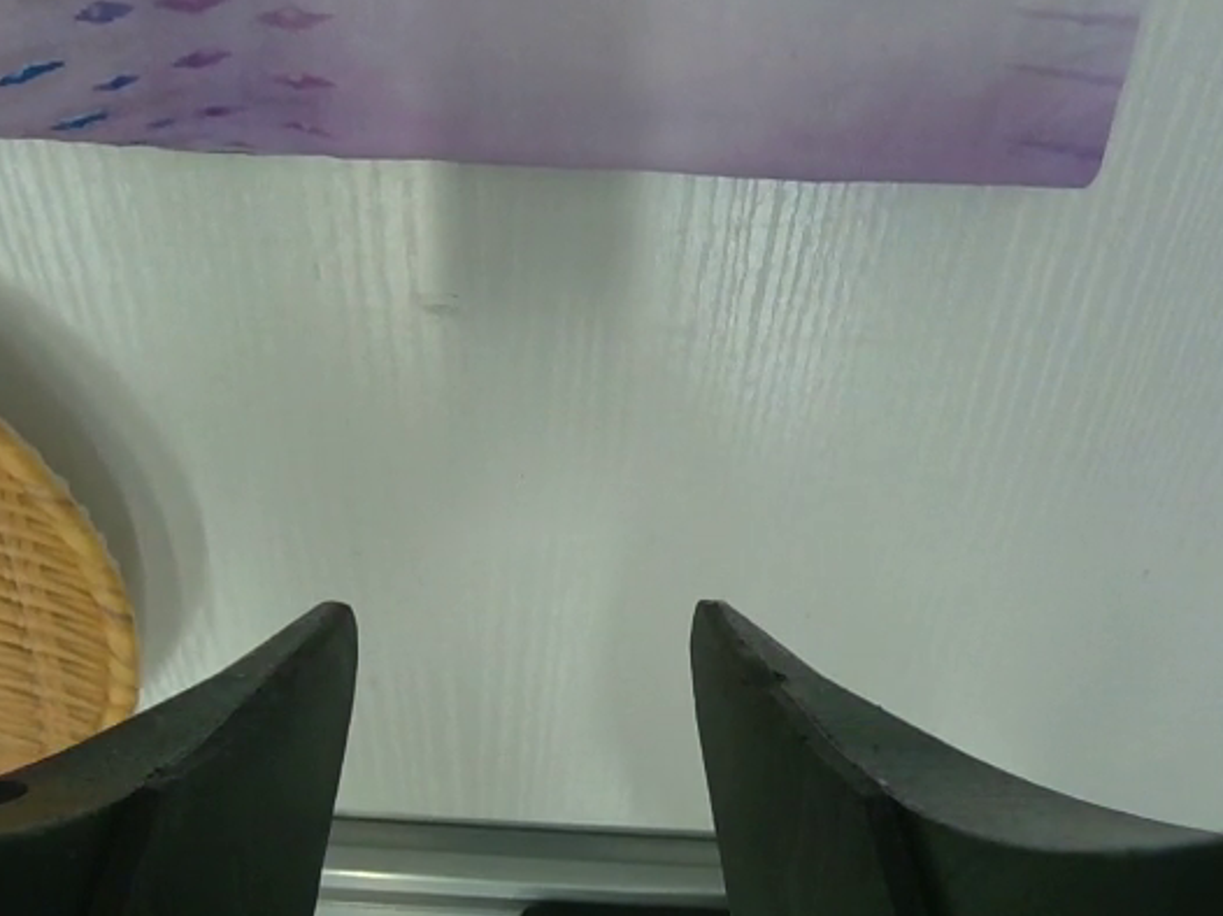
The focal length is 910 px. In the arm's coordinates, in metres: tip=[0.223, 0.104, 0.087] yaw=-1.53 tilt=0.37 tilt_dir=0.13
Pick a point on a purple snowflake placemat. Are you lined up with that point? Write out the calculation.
Purple snowflake placemat: pixel (759, 52)
Spot straight below the gripper: (535, 419)
Offset right in the image ≈ 0.041 m
Offset up in the image ≈ 0.080 m
Image right, in the arm's axes = (cos(yaw), sin(yaw)) = (cos(-1.53), sin(-1.53)) = (0.041, -0.999)
Image up, in the arm's axes = (-sin(yaw), cos(yaw)) = (0.999, 0.041)
Move = offset right × image right + offset up × image up = 0.041 × (0.041, -0.999) + 0.080 × (0.999, 0.041) = (0.082, -0.038) m
New position = tip + move = (0.223, 0.104) + (0.082, -0.038) = (0.305, 0.066) m
Length of the move = √(0.082² + (-0.038)²) = 0.090 m
Lined up (within 0.02 m)? 0.090 ≥ 0.02, so no
